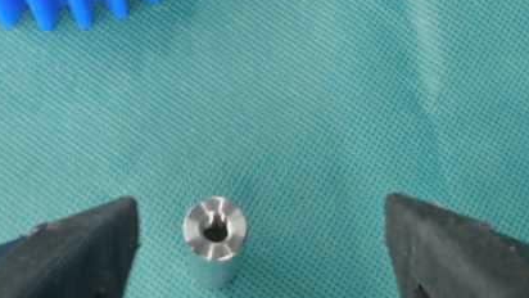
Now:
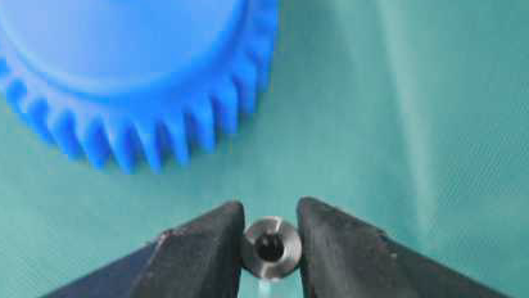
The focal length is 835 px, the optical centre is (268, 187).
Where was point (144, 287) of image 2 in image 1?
on the gripper
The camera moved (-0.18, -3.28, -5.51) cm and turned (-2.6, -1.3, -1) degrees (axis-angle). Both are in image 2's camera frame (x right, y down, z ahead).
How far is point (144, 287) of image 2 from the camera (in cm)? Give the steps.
Same point in image 1: it moves with the camera, so can't triangulate
Estimated depth ~ 10.1 cm
